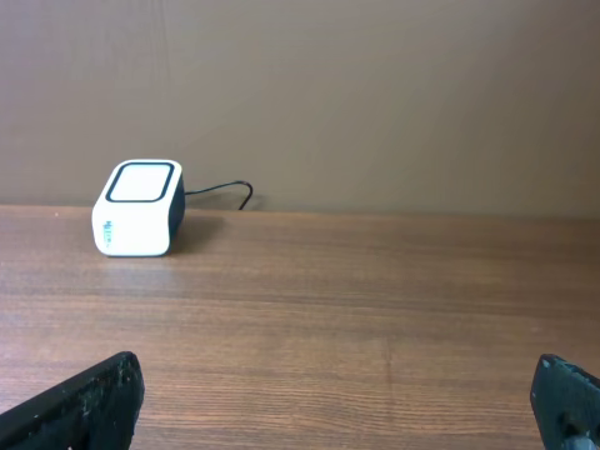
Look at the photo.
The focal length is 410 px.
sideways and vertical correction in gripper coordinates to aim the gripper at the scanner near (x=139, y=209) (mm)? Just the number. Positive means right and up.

(-235, -111)

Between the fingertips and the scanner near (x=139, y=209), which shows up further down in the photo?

the fingertips

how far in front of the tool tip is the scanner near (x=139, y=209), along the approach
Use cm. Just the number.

36.5

